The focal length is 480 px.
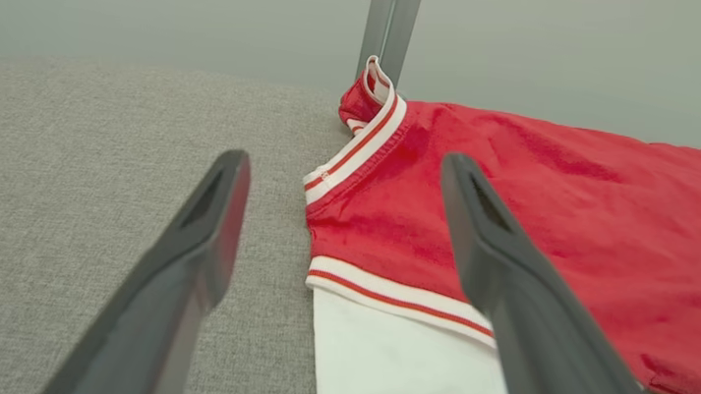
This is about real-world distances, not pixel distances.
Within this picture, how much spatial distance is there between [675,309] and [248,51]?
0.64m

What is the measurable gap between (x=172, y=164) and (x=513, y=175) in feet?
0.76

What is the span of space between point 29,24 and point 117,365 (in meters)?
0.83

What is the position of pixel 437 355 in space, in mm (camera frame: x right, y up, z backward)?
(40, -73, -233)

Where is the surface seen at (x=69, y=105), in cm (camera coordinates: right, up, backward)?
(-21.2, 6.9, -34.6)

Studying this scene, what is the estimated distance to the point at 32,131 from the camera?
0.31 metres

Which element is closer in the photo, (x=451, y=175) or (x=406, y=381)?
(x=451, y=175)

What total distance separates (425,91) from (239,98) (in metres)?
0.46

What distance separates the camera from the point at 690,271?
307mm

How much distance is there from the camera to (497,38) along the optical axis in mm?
744

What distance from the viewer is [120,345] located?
65mm

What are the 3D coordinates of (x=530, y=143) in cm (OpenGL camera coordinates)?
(14.2, 4.3, -38.3)

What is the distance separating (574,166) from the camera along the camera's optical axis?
384 millimetres

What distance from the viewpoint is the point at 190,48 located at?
726 millimetres

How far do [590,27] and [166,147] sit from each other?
0.70 metres

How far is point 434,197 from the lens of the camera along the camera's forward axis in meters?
0.31

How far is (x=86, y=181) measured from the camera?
0.918 feet

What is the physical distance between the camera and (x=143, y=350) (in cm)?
6.7

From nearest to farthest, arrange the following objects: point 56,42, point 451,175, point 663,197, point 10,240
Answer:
point 451,175 → point 10,240 → point 663,197 → point 56,42

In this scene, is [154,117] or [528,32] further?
[528,32]

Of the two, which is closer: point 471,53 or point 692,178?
point 692,178

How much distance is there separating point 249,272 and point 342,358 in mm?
64

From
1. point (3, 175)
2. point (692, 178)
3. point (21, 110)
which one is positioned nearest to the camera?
point (3, 175)
